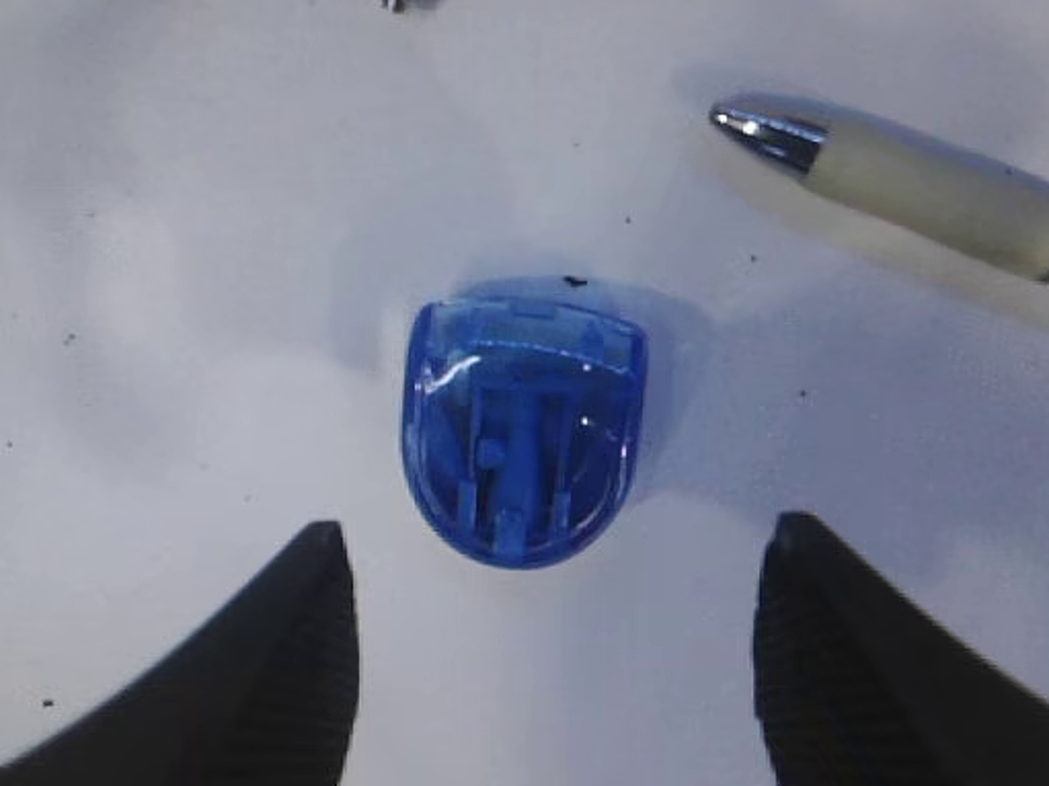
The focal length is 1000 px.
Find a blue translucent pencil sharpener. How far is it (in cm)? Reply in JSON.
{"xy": [524, 393], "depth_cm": 15.2}
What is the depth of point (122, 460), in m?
0.18
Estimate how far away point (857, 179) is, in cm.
14.7
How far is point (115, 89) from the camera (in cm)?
16.0
